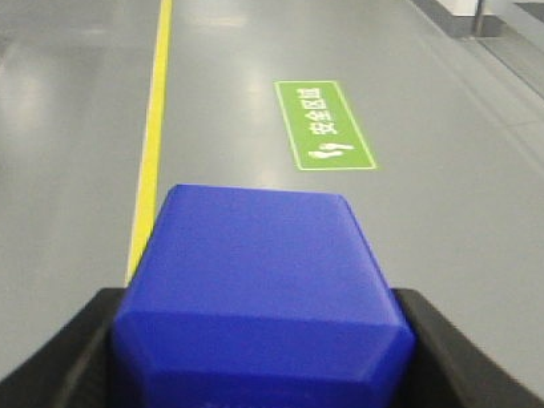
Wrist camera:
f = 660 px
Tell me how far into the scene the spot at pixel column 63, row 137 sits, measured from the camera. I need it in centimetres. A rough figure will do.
Close to 226 centimetres.

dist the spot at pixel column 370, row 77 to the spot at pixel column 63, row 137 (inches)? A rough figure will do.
Around 52 inches.

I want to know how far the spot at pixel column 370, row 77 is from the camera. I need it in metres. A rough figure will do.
2.85 metres from the camera.

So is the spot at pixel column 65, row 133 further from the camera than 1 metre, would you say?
Yep.

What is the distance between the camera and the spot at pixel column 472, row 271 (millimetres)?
The camera is 1746 millimetres from the spot at pixel column 472, row 271.

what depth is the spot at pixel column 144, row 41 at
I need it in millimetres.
Roughly 3111 millimetres.

